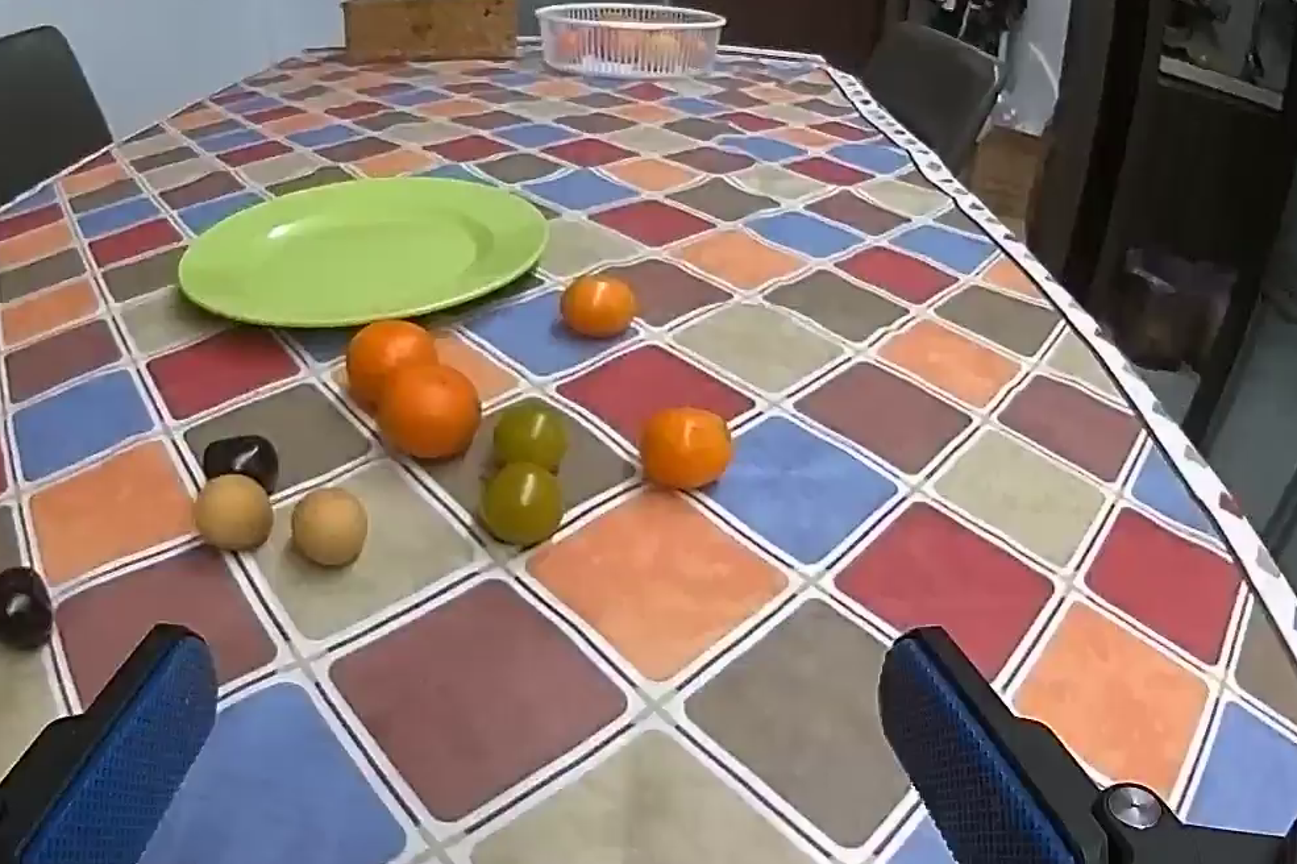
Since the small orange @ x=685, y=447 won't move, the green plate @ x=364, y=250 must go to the right in the image to meet it.
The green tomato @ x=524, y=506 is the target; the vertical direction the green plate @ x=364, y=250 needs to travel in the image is down.
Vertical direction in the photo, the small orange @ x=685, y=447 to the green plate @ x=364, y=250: up.
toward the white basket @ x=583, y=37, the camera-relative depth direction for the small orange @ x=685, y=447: farther
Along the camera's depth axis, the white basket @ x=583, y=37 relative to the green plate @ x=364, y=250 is farther.
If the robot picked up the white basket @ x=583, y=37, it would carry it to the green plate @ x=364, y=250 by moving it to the left in the frame.
